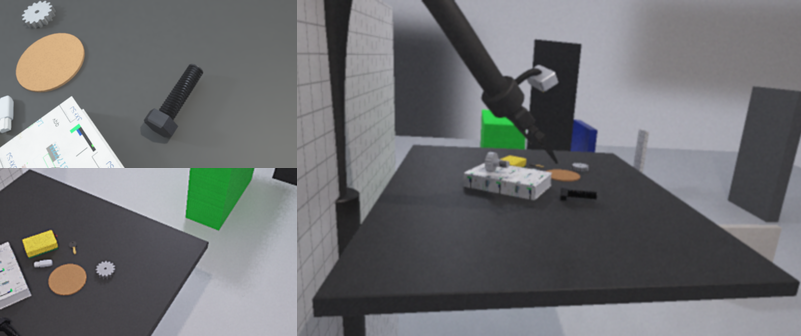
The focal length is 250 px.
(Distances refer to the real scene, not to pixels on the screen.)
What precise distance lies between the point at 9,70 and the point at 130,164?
0.781 feet

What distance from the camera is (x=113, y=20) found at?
38.9cm

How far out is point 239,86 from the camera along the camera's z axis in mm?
293

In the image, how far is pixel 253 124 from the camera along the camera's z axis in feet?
0.877

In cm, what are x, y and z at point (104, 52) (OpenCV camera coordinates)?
(-6.2, -4.4, 35.8)

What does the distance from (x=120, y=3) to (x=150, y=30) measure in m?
0.082

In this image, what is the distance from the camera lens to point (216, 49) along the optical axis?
0.326 m

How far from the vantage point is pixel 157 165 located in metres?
0.264

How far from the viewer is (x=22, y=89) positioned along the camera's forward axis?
0.352 meters

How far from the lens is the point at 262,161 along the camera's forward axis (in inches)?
9.75

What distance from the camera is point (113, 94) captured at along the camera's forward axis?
0.319m

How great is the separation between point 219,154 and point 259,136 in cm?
4.5

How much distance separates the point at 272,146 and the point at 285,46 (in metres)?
0.129

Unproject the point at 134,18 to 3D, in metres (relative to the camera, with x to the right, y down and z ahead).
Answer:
(-0.021, -0.100, 0.383)

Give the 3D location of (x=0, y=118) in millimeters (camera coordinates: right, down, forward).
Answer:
(-184, 43, 318)

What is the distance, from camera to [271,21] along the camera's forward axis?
1.092ft
